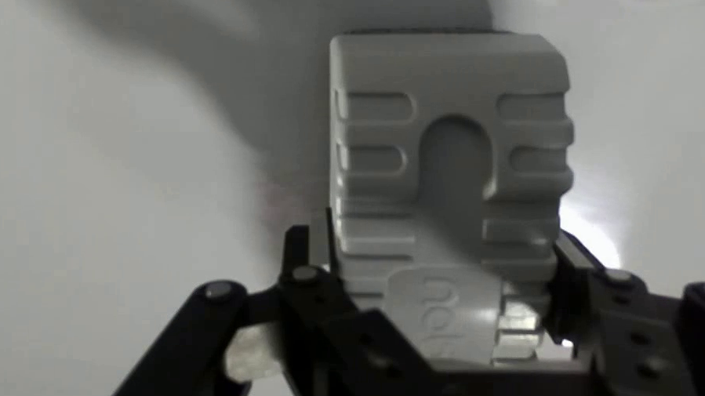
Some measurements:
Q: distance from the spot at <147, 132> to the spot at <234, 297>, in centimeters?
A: 10.9 centimeters
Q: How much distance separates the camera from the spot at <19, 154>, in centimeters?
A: 20.5 centimeters
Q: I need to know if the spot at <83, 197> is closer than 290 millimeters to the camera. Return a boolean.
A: true
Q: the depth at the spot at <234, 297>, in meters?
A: 0.114 meters
